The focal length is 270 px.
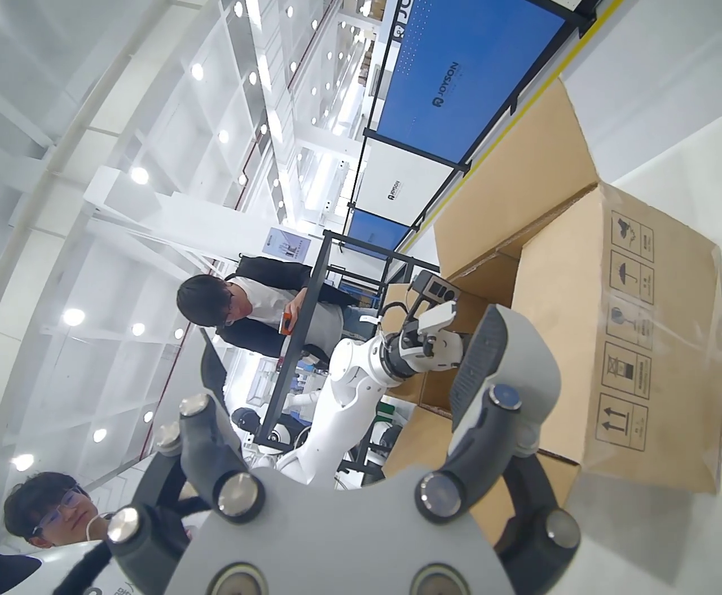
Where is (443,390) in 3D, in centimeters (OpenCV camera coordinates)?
(15.1, 14.5, 45.6)

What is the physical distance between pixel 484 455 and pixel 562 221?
0.960ft

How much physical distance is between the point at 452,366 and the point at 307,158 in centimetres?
662.3

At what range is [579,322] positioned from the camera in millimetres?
215

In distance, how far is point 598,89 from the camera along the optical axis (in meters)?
1.274

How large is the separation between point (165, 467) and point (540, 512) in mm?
101

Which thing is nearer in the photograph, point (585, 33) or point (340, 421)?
point (340, 421)

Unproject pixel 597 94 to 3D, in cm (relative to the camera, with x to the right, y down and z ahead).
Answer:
(129.6, -111.5, 127.2)

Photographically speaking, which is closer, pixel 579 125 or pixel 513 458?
pixel 513 458

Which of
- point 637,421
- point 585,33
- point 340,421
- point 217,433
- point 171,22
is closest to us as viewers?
point 217,433

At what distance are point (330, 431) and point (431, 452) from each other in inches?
7.33

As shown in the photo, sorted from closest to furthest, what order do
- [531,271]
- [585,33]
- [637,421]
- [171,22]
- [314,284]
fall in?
[637,421] → [531,271] → [314,284] → [585,33] → [171,22]

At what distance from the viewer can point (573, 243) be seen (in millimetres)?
241

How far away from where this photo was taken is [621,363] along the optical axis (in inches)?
7.54

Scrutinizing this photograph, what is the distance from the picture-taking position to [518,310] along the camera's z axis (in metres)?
0.302

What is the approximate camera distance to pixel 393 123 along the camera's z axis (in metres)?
2.425

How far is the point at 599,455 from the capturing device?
18.0cm

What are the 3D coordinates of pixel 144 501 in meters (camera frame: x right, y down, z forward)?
(-0.056, 0.052, 0.071)

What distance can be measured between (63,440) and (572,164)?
5.155 metres

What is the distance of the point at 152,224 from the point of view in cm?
346.1

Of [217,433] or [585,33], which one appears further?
[585,33]

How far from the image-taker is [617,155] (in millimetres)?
1084

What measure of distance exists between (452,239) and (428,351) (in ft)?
0.759
